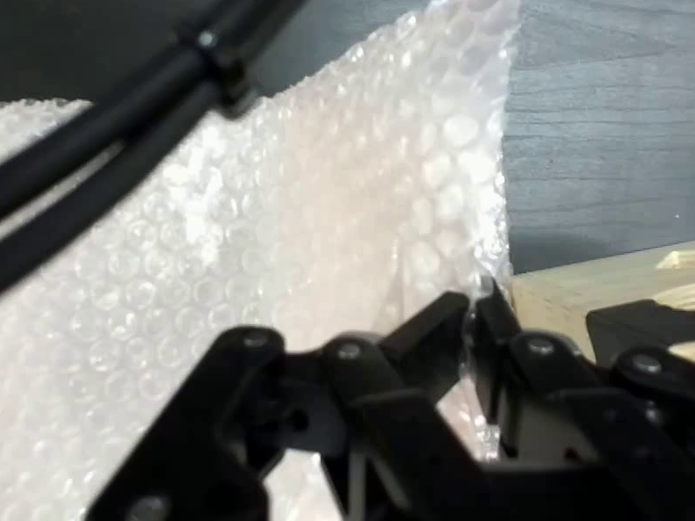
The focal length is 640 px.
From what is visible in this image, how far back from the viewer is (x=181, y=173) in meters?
0.264

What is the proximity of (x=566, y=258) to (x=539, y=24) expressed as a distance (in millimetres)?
110

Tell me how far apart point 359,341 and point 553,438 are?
39 millimetres

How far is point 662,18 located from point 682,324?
0.601 ft

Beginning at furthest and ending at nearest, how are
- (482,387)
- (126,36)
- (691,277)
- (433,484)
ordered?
(126,36)
(691,277)
(482,387)
(433,484)

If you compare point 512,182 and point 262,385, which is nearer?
point 262,385

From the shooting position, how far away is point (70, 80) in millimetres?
289

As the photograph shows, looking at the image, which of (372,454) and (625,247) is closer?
(372,454)

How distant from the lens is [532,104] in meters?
0.301

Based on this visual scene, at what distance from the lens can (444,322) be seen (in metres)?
0.148

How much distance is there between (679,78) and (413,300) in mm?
218

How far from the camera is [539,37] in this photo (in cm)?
29.8

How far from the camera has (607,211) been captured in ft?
1.014

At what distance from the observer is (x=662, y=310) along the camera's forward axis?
20.1 cm

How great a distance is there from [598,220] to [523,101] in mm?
67

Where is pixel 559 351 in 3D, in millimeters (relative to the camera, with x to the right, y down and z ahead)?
(42, 18, 128)

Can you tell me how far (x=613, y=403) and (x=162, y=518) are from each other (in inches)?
2.75

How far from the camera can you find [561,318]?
9.42 inches

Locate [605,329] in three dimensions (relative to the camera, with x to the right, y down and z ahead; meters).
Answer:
(0.081, 0.022, 0.204)

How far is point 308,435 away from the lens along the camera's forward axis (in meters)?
0.103

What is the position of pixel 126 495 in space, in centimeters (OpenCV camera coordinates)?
(-3.0, 3.2, 8.8)

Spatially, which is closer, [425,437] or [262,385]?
[425,437]

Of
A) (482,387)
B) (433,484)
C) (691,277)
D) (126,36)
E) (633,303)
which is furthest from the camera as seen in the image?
(126,36)
